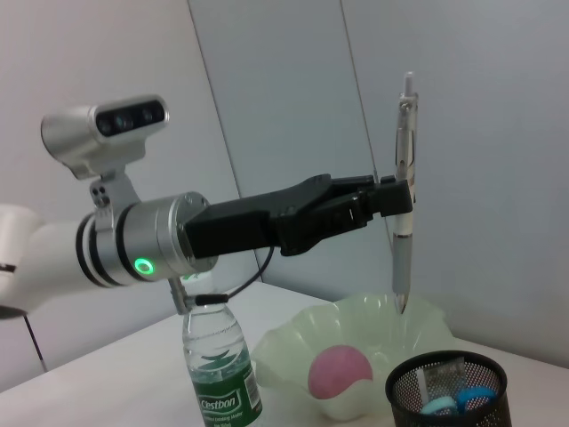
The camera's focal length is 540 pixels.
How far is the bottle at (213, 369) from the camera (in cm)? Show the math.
Actual size ≈ 5.9 cm
Edges: (190, 375), (250, 360)
Size in pixels = √((250 - 190)² + (375 - 360)²) = 62 px
Depth = focal length · actual size / size in pixels = 540 · 5.9 / 62 = 51.4 cm
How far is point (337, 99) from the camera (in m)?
0.686
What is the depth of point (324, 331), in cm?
67.0
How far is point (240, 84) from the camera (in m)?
0.889
